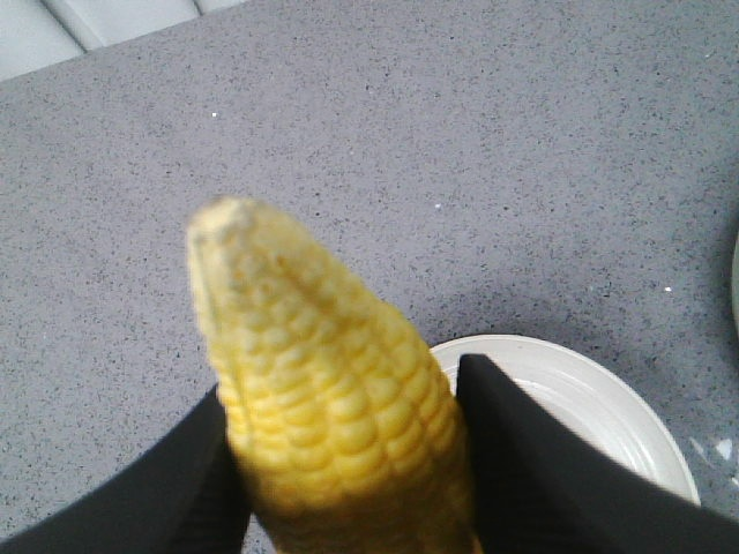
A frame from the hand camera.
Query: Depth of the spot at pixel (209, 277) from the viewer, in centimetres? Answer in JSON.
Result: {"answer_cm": 8.0}
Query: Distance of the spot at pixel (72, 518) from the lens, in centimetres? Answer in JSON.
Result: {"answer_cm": 7.1}
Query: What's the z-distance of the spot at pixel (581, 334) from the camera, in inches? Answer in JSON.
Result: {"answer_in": 14.7}
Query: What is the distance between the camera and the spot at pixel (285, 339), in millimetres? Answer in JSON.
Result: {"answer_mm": 83}
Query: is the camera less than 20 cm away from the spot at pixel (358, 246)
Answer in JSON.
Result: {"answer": false}
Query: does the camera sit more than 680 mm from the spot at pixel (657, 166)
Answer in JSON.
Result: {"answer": false}
